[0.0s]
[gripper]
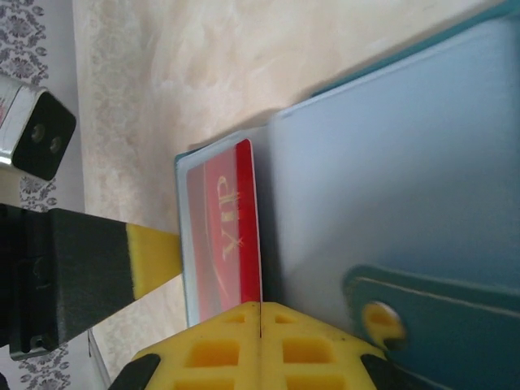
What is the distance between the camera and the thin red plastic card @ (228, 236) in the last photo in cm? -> 11.0 cm
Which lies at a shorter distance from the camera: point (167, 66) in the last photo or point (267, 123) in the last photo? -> point (267, 123) in the last photo
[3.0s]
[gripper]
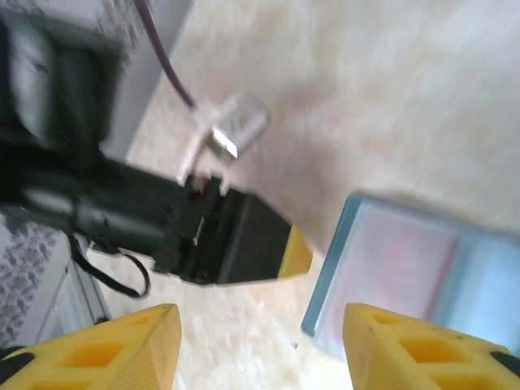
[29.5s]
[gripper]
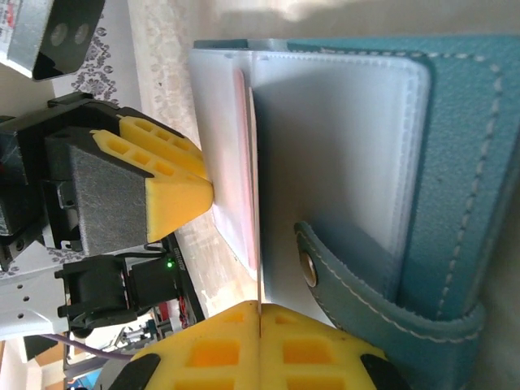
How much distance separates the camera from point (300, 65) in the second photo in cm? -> 30.7 cm
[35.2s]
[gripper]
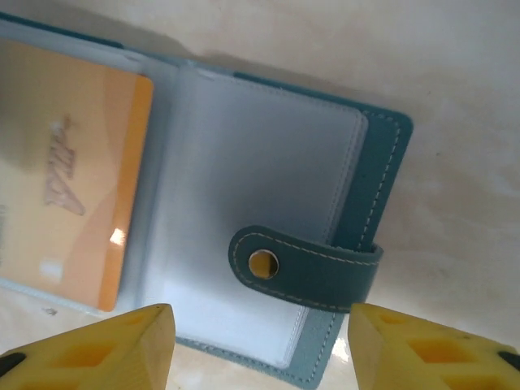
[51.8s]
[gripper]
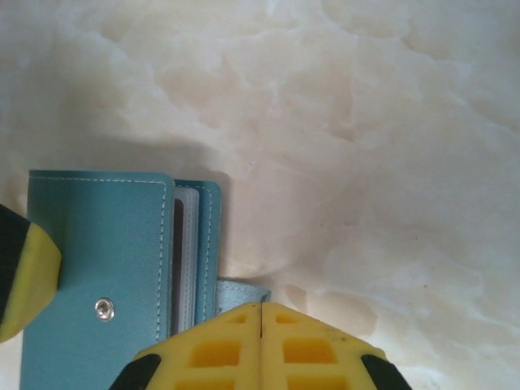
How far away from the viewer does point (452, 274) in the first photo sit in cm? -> 6.4 cm
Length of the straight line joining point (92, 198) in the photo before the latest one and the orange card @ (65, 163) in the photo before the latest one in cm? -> 1.5 cm
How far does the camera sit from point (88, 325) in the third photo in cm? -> 38.5 cm
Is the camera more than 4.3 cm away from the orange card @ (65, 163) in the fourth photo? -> yes
